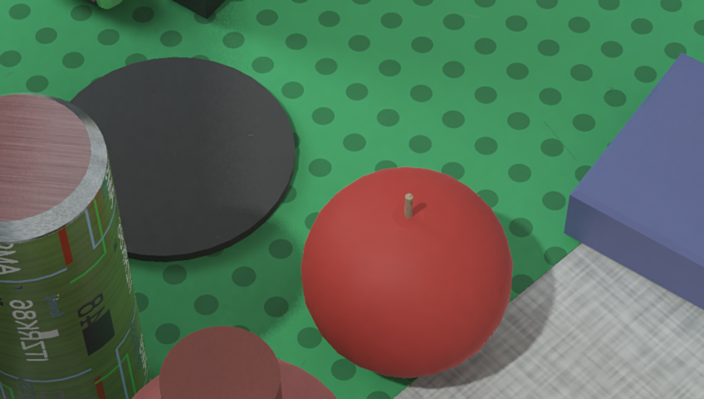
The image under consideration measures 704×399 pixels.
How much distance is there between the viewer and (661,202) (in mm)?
616

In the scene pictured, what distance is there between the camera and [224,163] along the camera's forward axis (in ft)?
2.155

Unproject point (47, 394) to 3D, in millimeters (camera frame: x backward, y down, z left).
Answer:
(-549, 60, 94)

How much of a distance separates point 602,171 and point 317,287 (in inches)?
4.64

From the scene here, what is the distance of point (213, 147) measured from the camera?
0.661m

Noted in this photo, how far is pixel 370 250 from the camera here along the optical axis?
1.845 ft

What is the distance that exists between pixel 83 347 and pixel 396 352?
10.1 centimetres

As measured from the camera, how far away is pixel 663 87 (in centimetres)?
64.7

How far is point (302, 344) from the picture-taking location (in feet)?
2.017

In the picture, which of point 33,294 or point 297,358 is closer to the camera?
point 33,294

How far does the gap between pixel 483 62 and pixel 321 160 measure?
0.079 m

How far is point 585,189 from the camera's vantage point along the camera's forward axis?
0.620 meters

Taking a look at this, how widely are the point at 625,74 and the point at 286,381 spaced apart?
0.270m

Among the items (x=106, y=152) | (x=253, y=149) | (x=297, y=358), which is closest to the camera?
(x=106, y=152)

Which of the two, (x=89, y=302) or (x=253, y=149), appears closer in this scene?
(x=89, y=302)

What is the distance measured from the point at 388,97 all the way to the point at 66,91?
12.4 cm

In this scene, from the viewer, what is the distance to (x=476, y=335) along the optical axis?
57.4 centimetres

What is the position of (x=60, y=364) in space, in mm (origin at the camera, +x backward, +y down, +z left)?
(-536, 50, 88)

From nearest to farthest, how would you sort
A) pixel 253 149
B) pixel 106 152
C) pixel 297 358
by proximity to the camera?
pixel 106 152 → pixel 297 358 → pixel 253 149

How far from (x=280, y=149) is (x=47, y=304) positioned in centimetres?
17.0

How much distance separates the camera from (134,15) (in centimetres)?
70.6

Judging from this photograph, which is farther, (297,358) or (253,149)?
(253,149)

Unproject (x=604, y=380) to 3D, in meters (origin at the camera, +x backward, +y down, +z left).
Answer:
(-0.606, 0.062, -0.087)
